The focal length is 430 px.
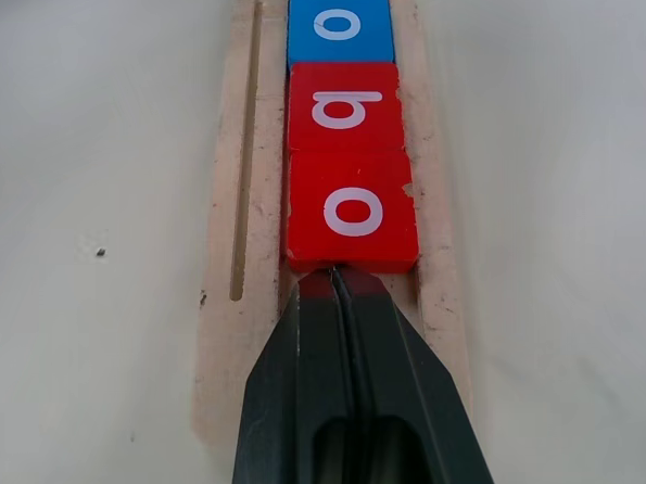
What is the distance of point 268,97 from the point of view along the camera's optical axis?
13.1cm

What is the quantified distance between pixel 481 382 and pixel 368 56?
0.098 meters

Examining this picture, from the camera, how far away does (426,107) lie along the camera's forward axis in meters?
0.133

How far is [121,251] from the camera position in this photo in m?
0.126

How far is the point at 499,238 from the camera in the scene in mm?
130

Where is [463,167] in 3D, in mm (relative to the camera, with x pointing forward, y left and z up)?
(141, -45, 24)

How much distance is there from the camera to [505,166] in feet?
0.461

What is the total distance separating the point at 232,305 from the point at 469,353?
0.063 meters

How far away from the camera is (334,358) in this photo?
64 mm

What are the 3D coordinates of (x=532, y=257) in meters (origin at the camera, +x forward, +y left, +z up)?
(0.128, -0.062, -0.005)

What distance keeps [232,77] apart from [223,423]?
10.2 cm

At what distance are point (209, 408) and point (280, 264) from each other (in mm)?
37

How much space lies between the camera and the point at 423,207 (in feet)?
0.382

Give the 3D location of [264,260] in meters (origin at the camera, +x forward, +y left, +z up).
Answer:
(0.103, 0.014, -0.005)

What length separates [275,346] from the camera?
0.224 ft

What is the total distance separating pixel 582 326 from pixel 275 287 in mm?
86

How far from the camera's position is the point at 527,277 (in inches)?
4.94

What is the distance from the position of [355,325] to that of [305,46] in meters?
0.097
